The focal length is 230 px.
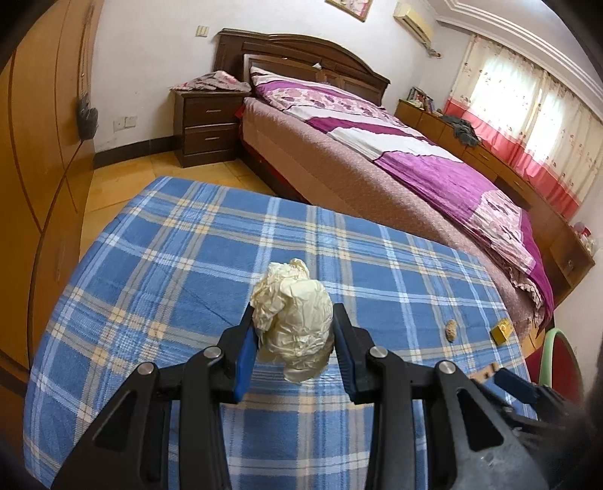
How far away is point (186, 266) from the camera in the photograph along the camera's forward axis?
186mm

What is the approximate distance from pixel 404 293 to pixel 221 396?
0.22 meters

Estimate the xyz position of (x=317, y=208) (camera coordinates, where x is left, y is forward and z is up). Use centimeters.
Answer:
(-2.4, 30.0, 5.3)

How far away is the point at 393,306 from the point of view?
0.704 ft

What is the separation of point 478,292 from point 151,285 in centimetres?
41.4

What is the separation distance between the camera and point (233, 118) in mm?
1305

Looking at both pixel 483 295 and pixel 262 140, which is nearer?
pixel 483 295

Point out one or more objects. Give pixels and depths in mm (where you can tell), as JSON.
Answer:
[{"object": "wooden wardrobe", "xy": [41, 150]}, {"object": "double bed", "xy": [377, 150], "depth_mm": 860}, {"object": "matching nightstand", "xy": [207, 124], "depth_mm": 1230}, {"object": "wall air conditioner", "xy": [412, 19]}, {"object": "carved dark headboard", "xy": [301, 52], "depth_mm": 1429}]

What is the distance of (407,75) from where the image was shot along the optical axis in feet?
7.55

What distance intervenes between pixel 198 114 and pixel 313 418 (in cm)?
152.0

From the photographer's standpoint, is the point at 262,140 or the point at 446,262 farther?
the point at 262,140

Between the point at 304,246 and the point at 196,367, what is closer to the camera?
the point at 196,367

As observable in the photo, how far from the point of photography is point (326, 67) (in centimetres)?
165.9

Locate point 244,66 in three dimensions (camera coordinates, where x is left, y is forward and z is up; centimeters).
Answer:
(39.0, 122.9, 129.9)

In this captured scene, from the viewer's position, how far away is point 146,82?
0.98m

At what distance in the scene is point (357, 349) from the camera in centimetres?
8.1

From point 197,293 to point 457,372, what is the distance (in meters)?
0.18

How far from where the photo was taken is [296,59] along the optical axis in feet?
4.79
